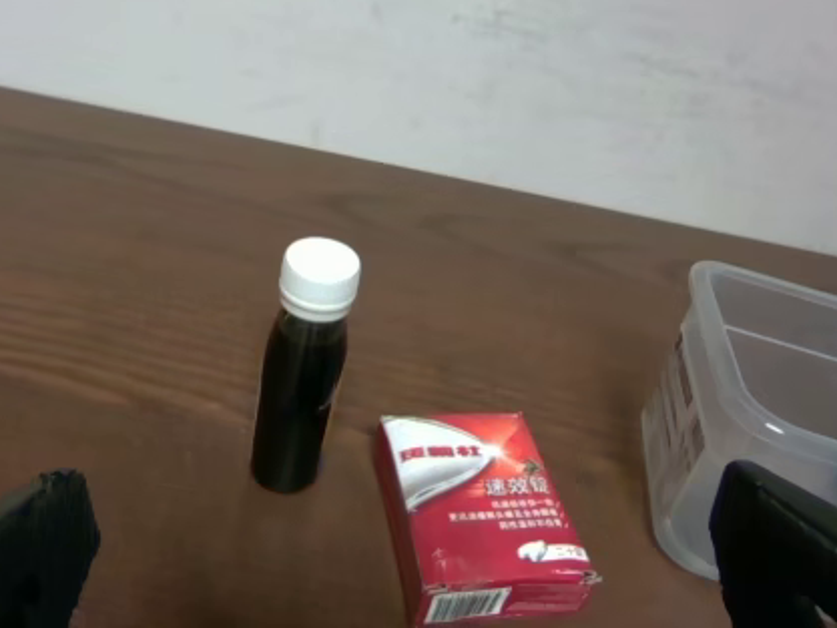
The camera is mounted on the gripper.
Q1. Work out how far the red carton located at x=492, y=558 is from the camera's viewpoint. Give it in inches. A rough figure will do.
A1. 9

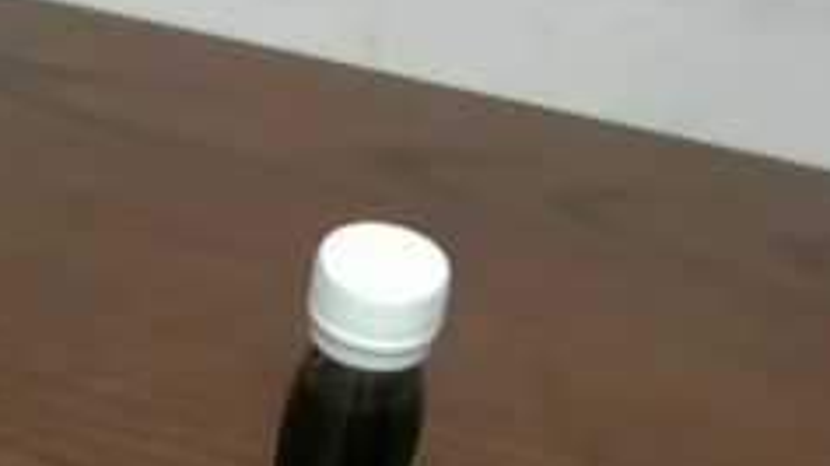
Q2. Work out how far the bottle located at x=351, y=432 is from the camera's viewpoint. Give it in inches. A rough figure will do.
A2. 10

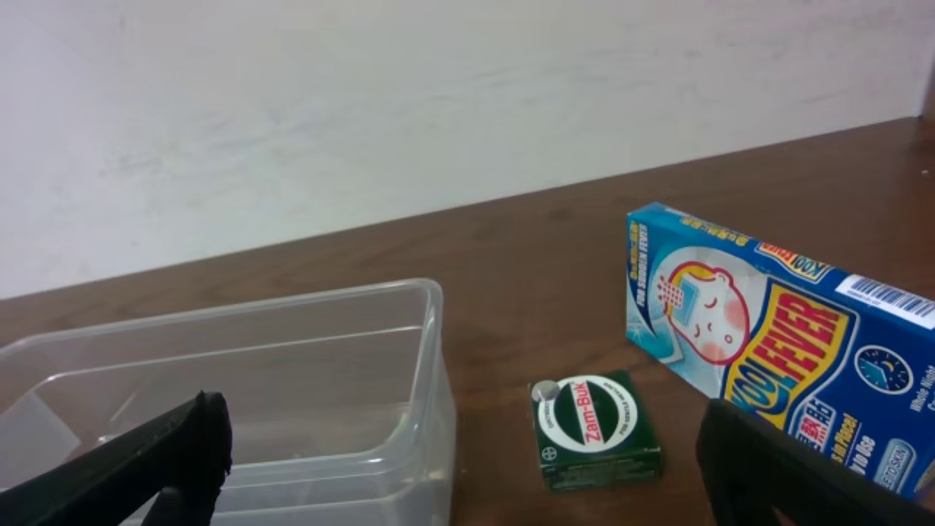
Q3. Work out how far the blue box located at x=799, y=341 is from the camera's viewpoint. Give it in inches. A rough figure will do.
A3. 9

